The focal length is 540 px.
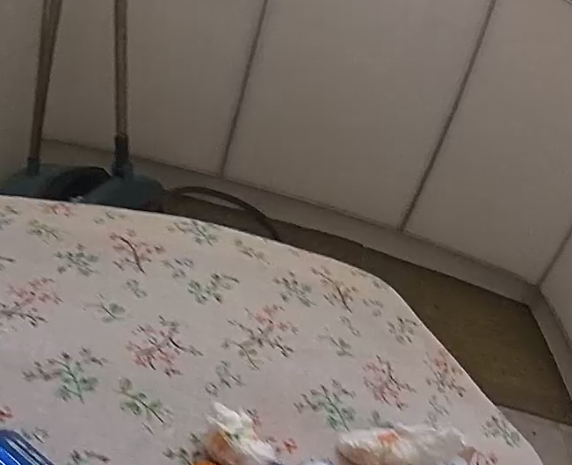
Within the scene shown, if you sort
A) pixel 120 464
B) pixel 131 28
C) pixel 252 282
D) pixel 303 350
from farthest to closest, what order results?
pixel 131 28
pixel 252 282
pixel 303 350
pixel 120 464

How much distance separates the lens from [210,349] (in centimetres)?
41.0

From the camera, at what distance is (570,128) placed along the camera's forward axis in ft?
3.434

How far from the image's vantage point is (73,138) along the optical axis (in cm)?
104.8

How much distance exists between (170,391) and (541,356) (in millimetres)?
1046

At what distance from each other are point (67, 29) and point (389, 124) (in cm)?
64.0

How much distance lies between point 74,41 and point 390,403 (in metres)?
0.861

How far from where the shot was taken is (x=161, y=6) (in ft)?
3.025

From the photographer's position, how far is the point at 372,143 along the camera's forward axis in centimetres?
107.7

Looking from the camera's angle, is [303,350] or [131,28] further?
[131,28]

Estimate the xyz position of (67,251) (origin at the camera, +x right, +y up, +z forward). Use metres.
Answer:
(-0.194, -0.014, 0.456)

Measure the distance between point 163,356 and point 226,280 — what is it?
0.377 feet

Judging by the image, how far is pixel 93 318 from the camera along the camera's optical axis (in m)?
0.398

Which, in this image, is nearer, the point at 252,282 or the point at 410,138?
the point at 252,282

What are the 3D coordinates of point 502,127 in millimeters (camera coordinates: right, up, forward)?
(456, 230, 1053)

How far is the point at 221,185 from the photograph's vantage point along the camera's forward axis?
113.4 centimetres

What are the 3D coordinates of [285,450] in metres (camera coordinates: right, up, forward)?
(0.004, -0.152, 0.364)

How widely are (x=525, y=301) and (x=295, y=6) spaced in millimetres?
880

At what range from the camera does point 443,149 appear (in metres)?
1.081

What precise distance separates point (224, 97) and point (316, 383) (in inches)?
28.40

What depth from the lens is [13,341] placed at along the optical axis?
35.3 cm

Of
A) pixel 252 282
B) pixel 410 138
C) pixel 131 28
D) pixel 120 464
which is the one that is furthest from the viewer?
pixel 410 138

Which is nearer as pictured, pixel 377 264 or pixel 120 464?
pixel 120 464
